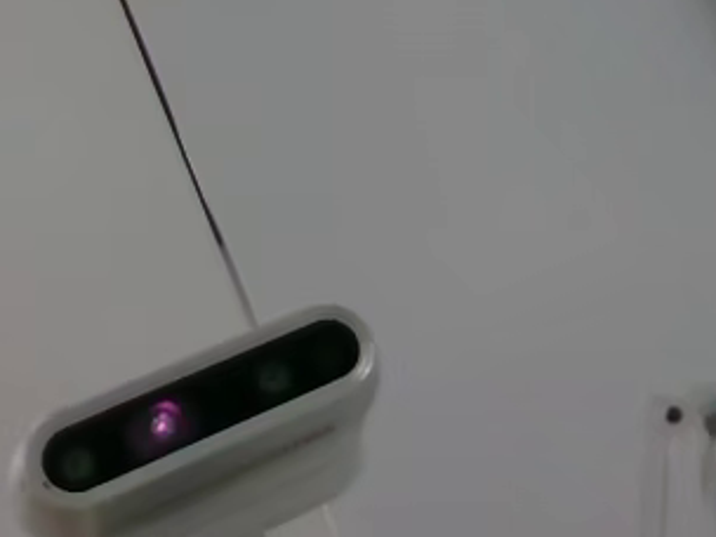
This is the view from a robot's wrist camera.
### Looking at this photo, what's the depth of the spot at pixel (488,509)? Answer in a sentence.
The distance from the camera to the spot at pixel (488,509) comes out to 0.724 m.

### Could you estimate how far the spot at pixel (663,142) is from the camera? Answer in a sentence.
As far as I can tell, the spot at pixel (663,142) is 0.786 m from the camera.

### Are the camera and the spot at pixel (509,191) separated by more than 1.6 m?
nope

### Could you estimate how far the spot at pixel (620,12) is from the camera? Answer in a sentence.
Along the camera's viewing axis, the spot at pixel (620,12) is 0.807 m out.

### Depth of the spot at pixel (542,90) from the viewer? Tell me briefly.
The depth of the spot at pixel (542,90) is 0.790 m.

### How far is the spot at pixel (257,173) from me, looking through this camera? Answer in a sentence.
From the viewpoint of this photo, the spot at pixel (257,173) is 0.768 m away.

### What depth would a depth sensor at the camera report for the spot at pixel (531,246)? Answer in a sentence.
The z-distance from the camera to the spot at pixel (531,246) is 0.764 m.

